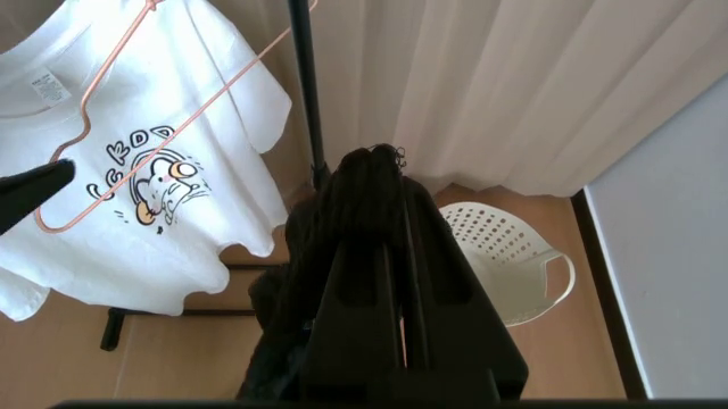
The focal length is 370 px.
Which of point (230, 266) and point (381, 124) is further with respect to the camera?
point (230, 266)

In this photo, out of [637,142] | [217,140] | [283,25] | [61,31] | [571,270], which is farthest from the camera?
[637,142]

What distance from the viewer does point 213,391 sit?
1.182 m

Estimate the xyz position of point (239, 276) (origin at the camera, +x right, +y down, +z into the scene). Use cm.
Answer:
(-45.6, 25.7, 135.4)

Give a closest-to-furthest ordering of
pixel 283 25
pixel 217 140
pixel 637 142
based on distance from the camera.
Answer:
1. pixel 217 140
2. pixel 283 25
3. pixel 637 142

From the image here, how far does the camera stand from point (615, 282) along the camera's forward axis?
1.301 m

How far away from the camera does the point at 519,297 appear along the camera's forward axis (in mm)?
1168

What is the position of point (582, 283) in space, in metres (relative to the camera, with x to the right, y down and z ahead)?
(0.818, 0.292, 1.402)

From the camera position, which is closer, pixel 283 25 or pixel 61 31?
pixel 61 31

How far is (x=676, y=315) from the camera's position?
3.477ft

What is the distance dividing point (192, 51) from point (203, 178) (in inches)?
10.55

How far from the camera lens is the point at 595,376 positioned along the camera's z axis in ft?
4.107

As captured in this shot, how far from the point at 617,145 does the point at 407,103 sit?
2.389 feet

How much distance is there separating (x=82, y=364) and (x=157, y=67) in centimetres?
118.0

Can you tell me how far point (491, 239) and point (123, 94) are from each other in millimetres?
1118

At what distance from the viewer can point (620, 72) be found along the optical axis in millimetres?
912

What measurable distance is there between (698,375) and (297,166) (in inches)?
52.44

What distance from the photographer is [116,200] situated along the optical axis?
0.585 m

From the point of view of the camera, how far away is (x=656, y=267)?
112.5cm

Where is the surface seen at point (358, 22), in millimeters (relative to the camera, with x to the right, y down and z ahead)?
(-14, -423, 856)

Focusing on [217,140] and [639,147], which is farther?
[639,147]

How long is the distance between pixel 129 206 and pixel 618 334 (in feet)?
4.895

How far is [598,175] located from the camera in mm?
1382
